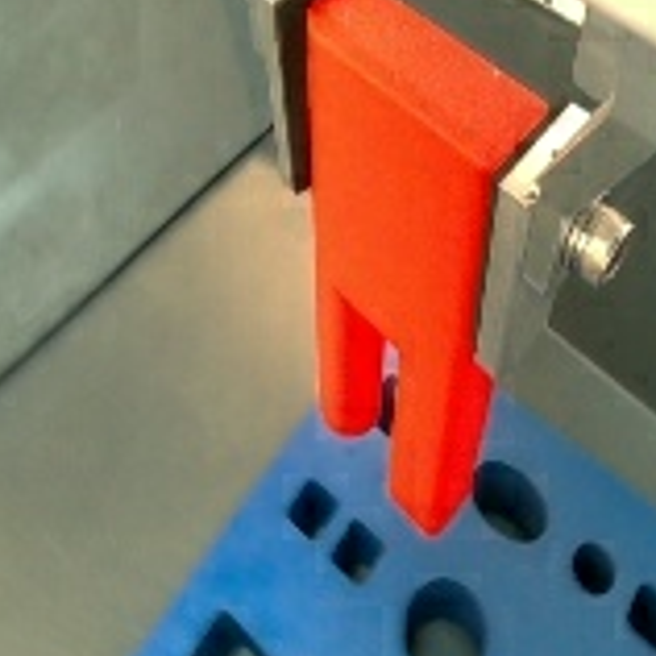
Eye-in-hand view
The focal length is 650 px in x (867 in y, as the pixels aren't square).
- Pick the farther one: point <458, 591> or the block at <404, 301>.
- Point <458, 591>.
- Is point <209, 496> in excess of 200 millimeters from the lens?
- Yes.
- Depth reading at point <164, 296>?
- Roughly 514 millimeters.
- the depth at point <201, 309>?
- Roughly 503 millimeters.
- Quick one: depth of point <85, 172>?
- Roughly 522 millimeters.
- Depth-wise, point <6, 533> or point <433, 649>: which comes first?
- Point <433, 649>.
